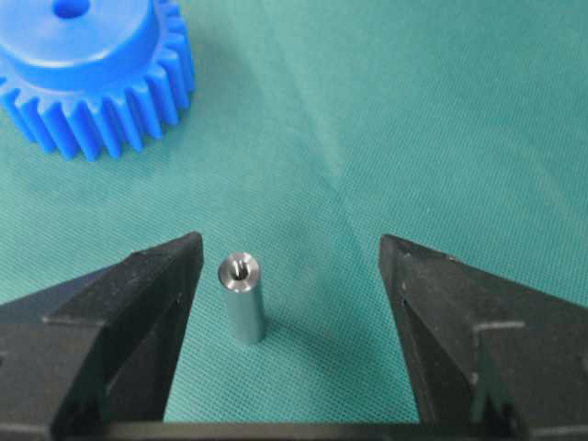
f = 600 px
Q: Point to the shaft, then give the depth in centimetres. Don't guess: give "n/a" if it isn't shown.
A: x=242, y=299, 17cm
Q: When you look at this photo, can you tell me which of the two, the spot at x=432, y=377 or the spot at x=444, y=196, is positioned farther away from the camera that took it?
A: the spot at x=444, y=196
